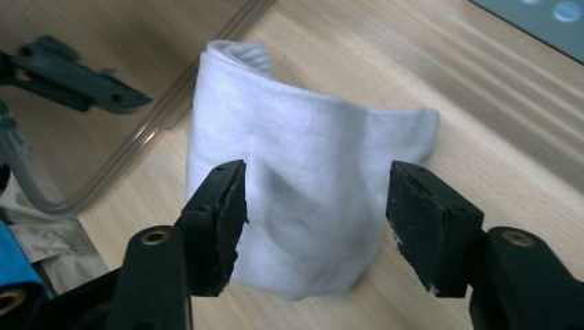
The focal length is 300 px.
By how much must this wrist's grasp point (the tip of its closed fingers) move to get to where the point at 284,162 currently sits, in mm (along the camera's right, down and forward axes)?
(-11, -7, 0)

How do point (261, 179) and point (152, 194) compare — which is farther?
point (152, 194)

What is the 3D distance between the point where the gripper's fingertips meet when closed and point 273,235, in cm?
2.6

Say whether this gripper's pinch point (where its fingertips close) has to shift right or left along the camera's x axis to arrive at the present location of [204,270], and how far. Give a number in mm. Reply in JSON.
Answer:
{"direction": "left", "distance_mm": 29}

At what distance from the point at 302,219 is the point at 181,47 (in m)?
0.14

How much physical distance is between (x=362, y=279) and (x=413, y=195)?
77 mm

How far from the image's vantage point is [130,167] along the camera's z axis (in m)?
0.19

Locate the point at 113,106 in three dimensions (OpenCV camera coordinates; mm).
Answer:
(-71, -23, 118)

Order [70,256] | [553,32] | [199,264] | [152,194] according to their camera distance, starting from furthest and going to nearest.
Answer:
[70,256], [152,194], [553,32], [199,264]

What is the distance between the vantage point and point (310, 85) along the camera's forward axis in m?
0.16

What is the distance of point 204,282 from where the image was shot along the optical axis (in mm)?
70

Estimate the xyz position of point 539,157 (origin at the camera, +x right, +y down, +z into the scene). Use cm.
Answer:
(10.8, -0.3, 12.9)

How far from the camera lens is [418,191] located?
7.7 centimetres

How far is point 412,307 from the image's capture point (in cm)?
13.2

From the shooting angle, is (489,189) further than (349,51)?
No

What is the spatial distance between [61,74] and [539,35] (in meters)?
0.20

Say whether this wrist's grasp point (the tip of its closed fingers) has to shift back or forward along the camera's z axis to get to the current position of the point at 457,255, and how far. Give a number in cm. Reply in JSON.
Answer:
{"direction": "back", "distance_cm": 4.5}

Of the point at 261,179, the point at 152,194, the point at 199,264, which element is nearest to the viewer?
the point at 199,264

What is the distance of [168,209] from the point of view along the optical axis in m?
0.17

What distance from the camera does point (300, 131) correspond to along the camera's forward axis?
4.18 inches

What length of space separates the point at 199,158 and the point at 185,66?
0.10m

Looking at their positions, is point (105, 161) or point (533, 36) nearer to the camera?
point (533, 36)

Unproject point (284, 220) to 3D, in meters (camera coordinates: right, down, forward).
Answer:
(-0.003, 0.021, 0.111)

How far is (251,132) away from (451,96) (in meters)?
0.10

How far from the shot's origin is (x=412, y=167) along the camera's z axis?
0.09m

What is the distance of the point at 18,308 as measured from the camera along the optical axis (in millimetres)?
51

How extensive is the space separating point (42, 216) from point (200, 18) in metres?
0.23
